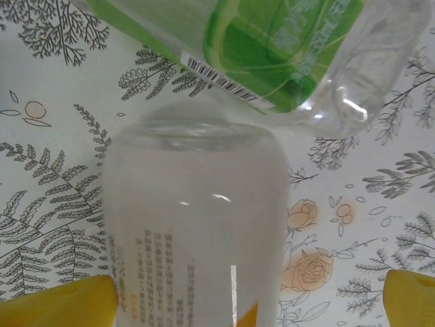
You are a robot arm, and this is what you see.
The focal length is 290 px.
The TCP must translate sideways to align with the green-labelled bottle at (277, 45), by 0.8 cm to the right.
Going by the hand-eye camera, the hand must shift toward the green-labelled bottle at (277, 45) up.
Measured from the camera, the green-labelled bottle at (277, 45) is 8.0 cm away.
